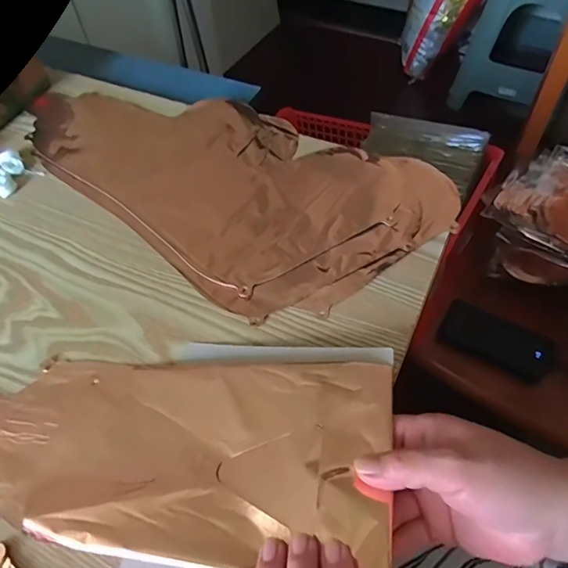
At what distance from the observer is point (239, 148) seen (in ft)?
1.654

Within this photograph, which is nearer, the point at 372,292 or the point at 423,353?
the point at 372,292

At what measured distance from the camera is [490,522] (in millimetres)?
242

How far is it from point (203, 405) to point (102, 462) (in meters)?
0.078

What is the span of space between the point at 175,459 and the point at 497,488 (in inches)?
7.81

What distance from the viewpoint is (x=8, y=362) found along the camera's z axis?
37.6 cm

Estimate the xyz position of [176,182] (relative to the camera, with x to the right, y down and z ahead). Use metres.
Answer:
(-0.113, -0.107, 0.484)

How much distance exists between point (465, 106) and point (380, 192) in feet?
5.022

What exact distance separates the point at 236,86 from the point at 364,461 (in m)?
0.501

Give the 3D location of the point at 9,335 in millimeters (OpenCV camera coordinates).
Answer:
(-233, 44, 391)

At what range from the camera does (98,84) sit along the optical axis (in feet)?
1.925

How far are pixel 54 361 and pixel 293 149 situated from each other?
317 mm

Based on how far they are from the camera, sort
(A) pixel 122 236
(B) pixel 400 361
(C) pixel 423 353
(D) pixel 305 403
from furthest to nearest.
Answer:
1. (C) pixel 423 353
2. (A) pixel 122 236
3. (B) pixel 400 361
4. (D) pixel 305 403

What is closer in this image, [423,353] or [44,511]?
[44,511]

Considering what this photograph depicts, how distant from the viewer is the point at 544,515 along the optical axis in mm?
238

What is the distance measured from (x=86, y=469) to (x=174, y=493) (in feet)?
0.225

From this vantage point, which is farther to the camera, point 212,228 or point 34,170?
point 34,170

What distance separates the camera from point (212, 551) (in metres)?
0.270

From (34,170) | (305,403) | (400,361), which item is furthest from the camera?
(34,170)

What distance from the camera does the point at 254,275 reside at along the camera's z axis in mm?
406

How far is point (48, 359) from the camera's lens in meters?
0.375

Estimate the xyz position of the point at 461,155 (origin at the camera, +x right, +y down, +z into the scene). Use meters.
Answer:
(0.299, -0.216, 0.771)

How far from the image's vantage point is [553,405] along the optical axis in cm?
66.1
